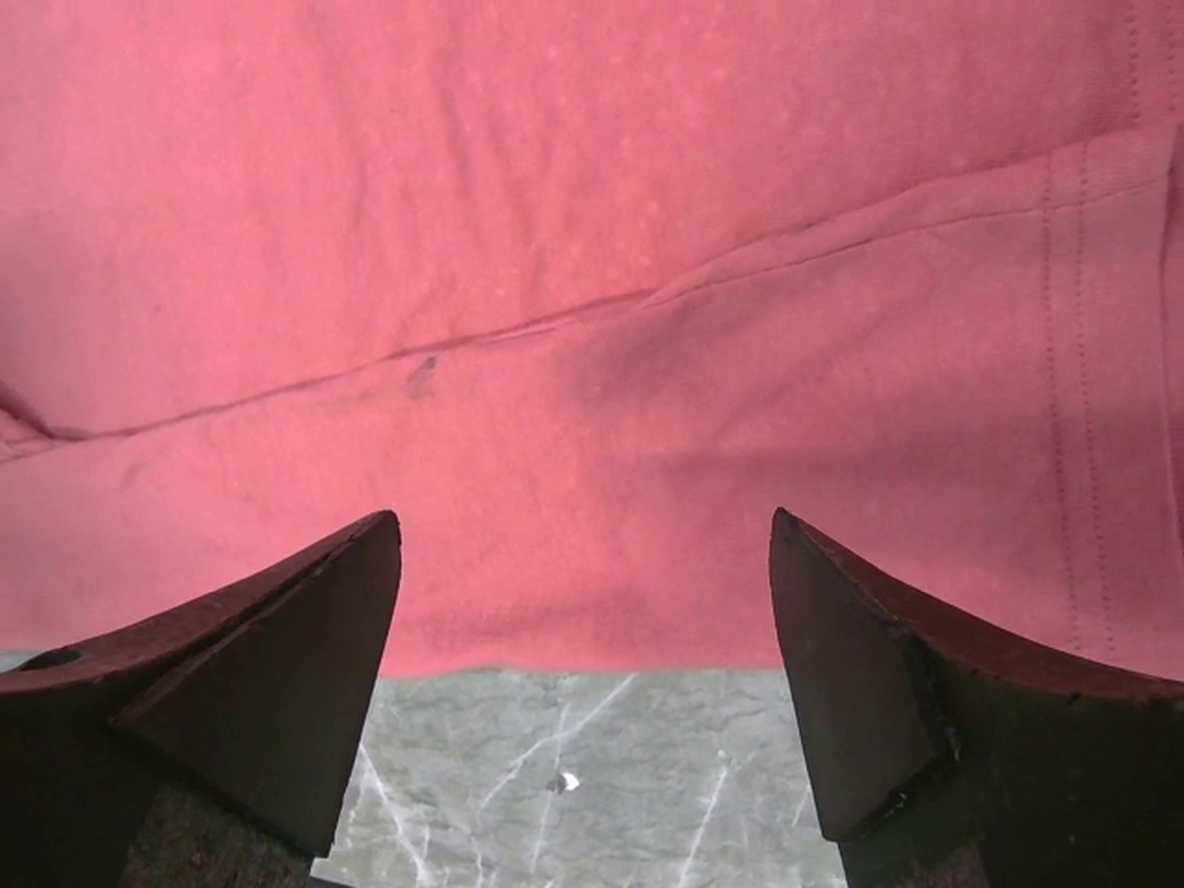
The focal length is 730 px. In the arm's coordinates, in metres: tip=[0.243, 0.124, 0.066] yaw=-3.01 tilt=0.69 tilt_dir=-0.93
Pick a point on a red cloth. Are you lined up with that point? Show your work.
Red cloth: at (531, 278)
Going straight down, the gripper lands at: (667, 453)
Gap right in the image ≈ -0.040 m
Gap up in the image ≈ 0.047 m
Image right, in the arm's axes = (cos(yaw), sin(yaw)) = (cos(-3.01), sin(-3.01)) = (-0.991, -0.131)
Image up, in the arm's axes = (-sin(yaw), cos(yaw)) = (0.131, -0.991)
Move = gap right × image right + gap up × image up = -0.040 × (-0.991, -0.131) + 0.047 × (0.131, -0.991) = (0.046, -0.041) m
Target = tip + move = (0.243, 0.124) + (0.046, -0.041) = (0.289, 0.083) m
Length of the move = √(0.046² + (-0.041)²) = 0.062 m
Lined up (within 0.02 m)? 0.062 ≥ 0.02, so no
